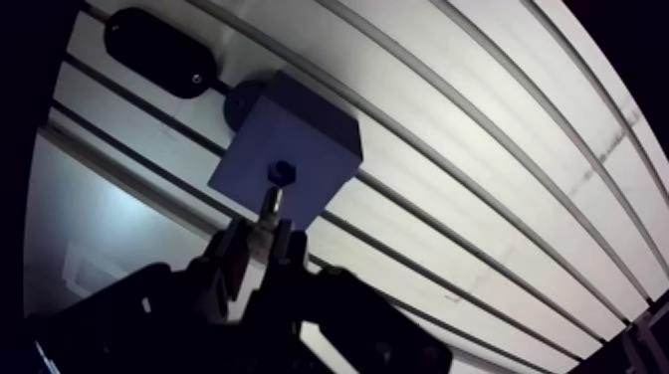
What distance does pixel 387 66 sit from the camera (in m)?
0.271

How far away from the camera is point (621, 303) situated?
41.3 cm

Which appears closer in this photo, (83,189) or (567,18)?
(567,18)

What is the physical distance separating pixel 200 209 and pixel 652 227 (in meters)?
0.518

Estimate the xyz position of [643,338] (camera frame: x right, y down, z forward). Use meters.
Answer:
(2.262, 1.023, 1.918)

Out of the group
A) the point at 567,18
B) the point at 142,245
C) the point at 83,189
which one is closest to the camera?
the point at 567,18

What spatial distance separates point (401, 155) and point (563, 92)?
0.510 feet

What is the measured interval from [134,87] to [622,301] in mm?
643

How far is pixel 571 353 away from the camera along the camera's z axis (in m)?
0.482

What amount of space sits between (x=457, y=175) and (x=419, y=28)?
135 mm

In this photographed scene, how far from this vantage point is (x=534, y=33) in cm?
24.8

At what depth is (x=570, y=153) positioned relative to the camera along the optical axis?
30.1 centimetres

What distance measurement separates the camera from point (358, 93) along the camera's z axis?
0.282 metres

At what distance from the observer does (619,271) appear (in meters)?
0.379

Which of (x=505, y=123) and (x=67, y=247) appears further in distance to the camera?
(x=67, y=247)

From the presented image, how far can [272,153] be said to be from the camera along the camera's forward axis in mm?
233

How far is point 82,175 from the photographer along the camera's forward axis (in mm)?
308

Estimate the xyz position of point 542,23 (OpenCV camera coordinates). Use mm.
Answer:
(167, -138, 245)

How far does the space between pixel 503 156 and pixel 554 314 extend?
0.855 feet

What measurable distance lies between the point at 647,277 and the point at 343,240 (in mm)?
438

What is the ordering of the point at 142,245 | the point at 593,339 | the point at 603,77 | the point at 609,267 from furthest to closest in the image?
the point at 593,339
the point at 609,267
the point at 142,245
the point at 603,77

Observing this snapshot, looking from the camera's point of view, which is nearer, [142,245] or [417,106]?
[417,106]

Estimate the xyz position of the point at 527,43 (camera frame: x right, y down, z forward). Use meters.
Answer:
(0.154, -0.121, 0.253)
